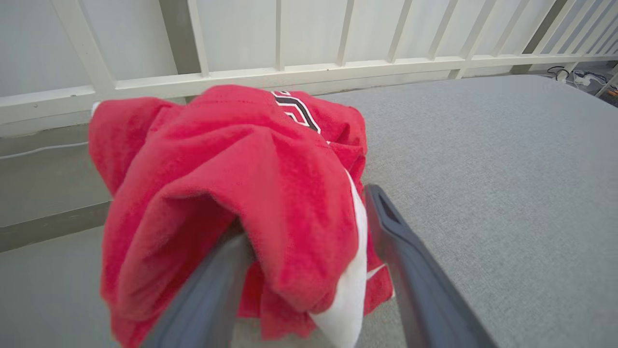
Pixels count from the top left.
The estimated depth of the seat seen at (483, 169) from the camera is 24.1 centimetres.
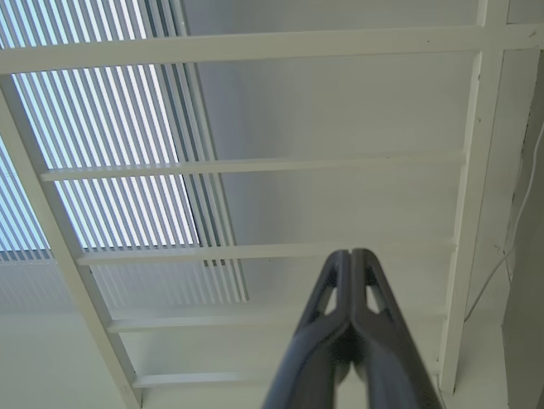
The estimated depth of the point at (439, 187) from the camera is 102.1 centimetres.
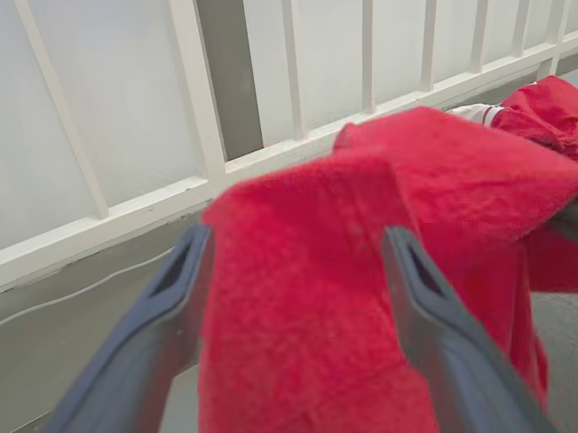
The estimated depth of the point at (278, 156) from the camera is 85.3 centimetres.
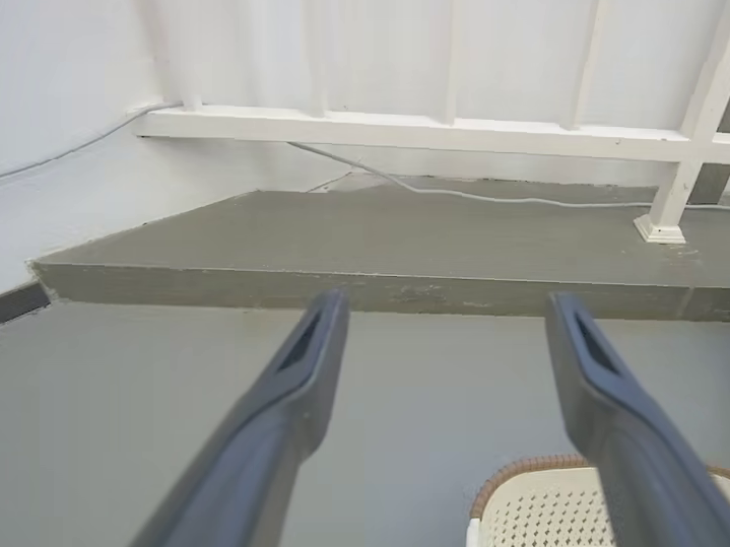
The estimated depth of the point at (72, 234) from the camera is 82.0 centimetres.
